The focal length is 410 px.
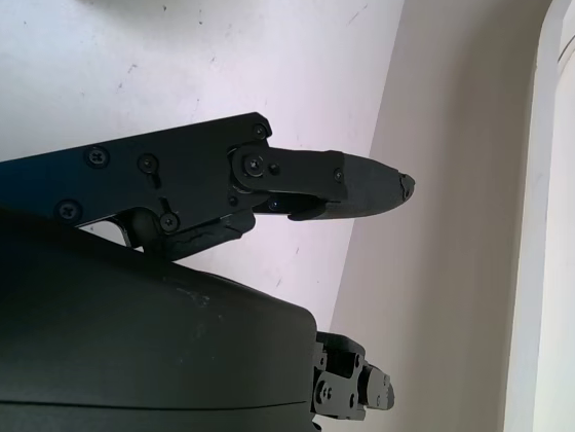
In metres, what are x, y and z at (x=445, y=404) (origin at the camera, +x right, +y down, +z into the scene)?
(0.234, 0.280, 0.602)

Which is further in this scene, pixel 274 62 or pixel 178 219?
pixel 274 62

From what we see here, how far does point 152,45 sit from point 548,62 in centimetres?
58.0

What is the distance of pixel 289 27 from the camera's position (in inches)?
13.68

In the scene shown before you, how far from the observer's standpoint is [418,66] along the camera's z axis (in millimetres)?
744

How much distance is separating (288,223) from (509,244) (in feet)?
1.369

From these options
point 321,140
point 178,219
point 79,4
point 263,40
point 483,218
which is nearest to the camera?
point 178,219

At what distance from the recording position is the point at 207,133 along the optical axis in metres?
0.086

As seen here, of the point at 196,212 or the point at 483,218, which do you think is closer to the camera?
the point at 196,212

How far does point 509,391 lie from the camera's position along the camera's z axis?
46.6 cm

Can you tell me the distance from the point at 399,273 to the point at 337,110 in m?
0.331

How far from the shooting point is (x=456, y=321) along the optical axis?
62.5 centimetres

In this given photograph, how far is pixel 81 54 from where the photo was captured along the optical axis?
196mm

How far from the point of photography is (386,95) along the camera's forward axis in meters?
0.748

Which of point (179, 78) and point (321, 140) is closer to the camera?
point (179, 78)

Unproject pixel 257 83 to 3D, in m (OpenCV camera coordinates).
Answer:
(-0.024, -0.105, 0.319)

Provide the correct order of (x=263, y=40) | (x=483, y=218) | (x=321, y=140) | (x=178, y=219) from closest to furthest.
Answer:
1. (x=178, y=219)
2. (x=263, y=40)
3. (x=321, y=140)
4. (x=483, y=218)

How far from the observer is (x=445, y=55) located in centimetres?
73.4

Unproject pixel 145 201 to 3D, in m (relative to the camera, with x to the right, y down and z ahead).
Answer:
(-0.027, -0.003, 0.077)

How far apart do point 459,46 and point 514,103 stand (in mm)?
147

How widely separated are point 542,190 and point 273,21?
0.412m

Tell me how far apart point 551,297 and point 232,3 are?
607 millimetres

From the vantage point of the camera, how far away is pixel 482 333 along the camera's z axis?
0.608 metres
